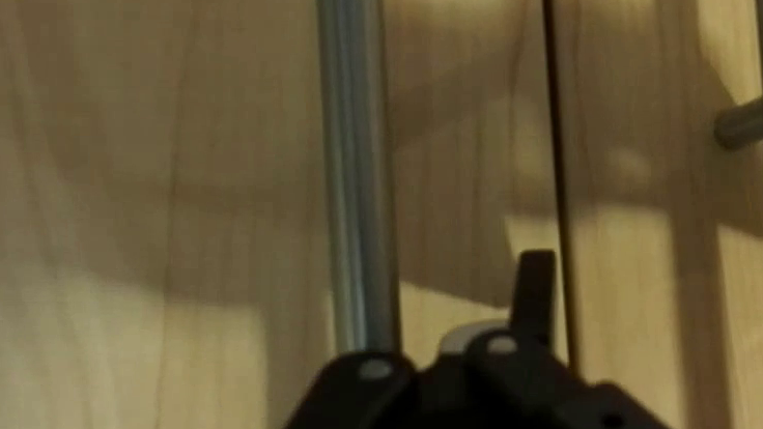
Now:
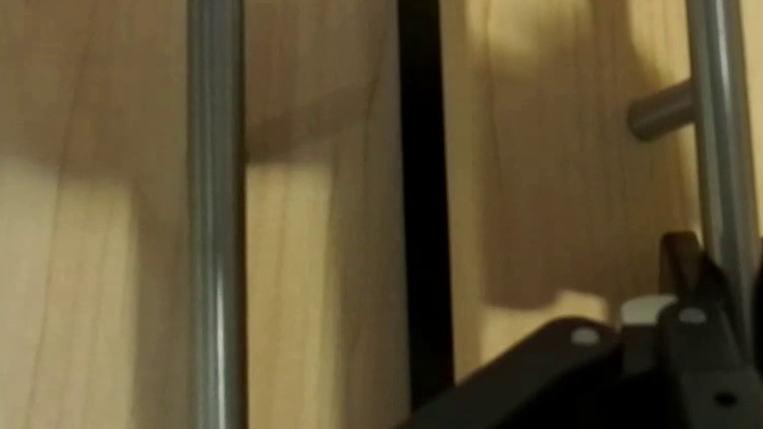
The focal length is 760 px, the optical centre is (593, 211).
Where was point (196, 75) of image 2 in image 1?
[334, 42]
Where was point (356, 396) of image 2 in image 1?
hidden
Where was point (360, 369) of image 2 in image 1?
hidden
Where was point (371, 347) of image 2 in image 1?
hidden
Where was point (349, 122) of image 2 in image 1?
[493, 94]
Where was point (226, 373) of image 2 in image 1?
hidden
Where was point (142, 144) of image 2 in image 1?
[263, 127]
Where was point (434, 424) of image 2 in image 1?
on the gripper
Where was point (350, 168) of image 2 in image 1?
[496, 148]
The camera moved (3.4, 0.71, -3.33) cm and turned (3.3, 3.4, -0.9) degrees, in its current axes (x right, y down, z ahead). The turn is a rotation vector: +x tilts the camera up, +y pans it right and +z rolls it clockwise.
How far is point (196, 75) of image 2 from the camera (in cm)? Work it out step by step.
In image 1: (334, 42)
Lens distortion: small
Corrected for the turn = (334, 42) rotated by (-3.3, -3.4, 0.9) degrees = (288, 80)
Disparity in x = 288 − 196 = 92 px
Pixels from centre = 288 − 593 = -305 px
Depth = (focal length × move right − pixels from centre × move ahead) ÷ disparity = (760 × 3.4 − (-305) × (-3.33)) ÷ 92 = (2584 − 1015.65) ÷ 92 = 1568.35 ÷ 92 = 17.0 cm
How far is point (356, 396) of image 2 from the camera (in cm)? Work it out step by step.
In image 1: hidden, so can't triangulate
Depth ≈ 20.3 cm
